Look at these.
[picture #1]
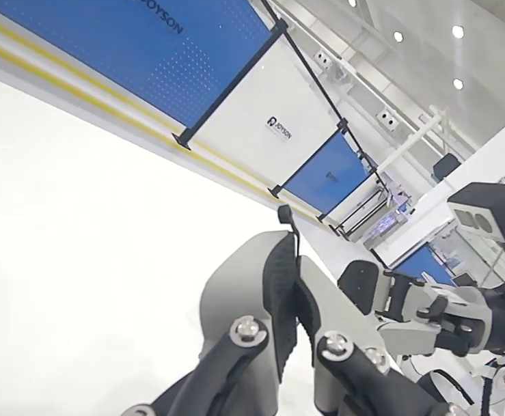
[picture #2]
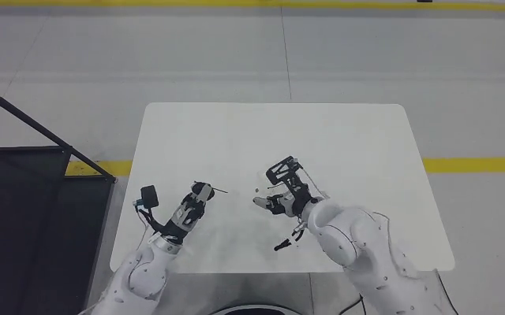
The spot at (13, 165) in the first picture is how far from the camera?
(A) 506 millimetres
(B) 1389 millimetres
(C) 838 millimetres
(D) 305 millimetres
D
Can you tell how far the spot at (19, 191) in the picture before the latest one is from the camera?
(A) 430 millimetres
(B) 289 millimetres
B
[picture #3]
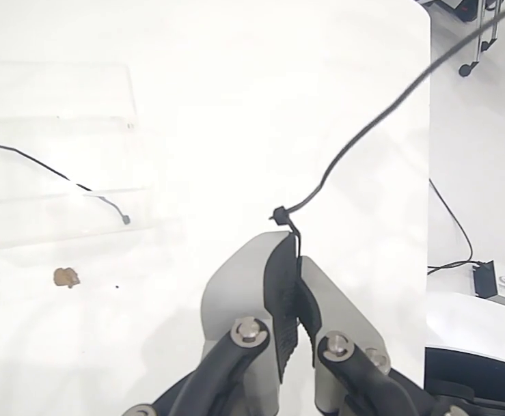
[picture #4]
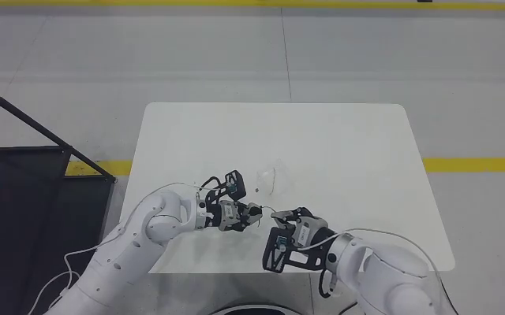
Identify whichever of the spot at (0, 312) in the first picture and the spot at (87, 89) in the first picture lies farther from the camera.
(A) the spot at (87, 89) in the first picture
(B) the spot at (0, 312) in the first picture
A
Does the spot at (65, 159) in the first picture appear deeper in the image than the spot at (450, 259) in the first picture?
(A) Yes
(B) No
B
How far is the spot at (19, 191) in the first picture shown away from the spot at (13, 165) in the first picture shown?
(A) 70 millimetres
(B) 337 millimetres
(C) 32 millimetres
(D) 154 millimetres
C
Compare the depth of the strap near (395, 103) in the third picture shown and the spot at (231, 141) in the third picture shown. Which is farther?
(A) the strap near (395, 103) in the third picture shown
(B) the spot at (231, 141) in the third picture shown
A
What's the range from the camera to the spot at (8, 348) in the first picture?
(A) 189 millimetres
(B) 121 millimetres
A
